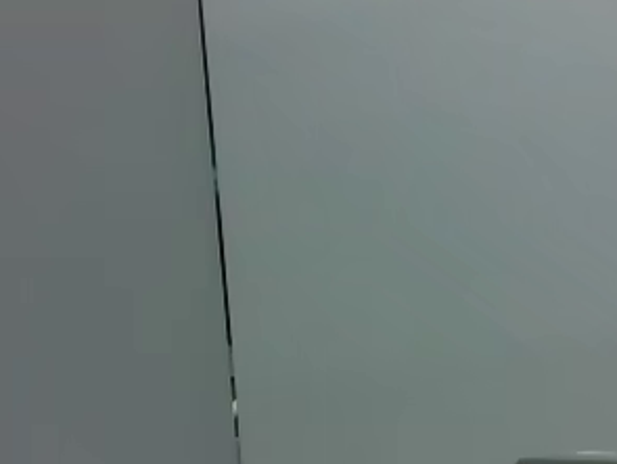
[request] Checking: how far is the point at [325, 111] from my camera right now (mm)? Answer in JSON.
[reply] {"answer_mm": 950}
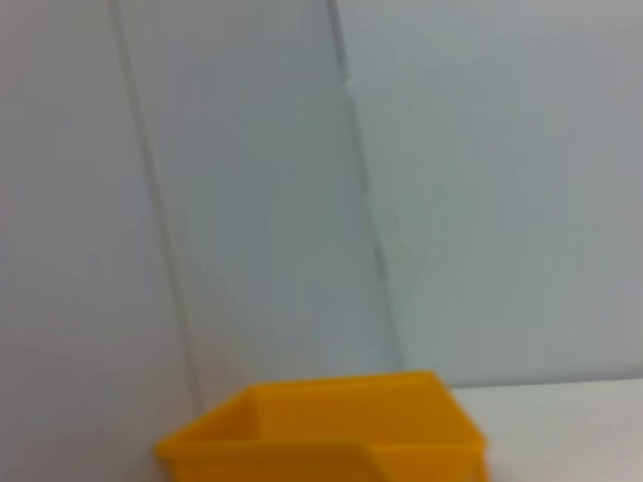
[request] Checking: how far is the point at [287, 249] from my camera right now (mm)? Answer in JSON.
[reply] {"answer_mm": 710}
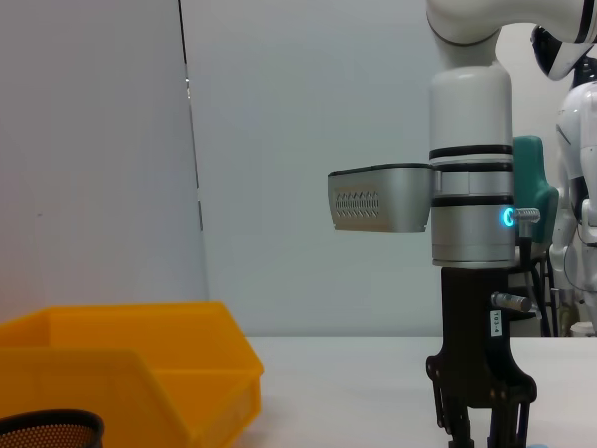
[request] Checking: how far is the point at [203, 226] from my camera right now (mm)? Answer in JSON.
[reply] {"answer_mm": 892}
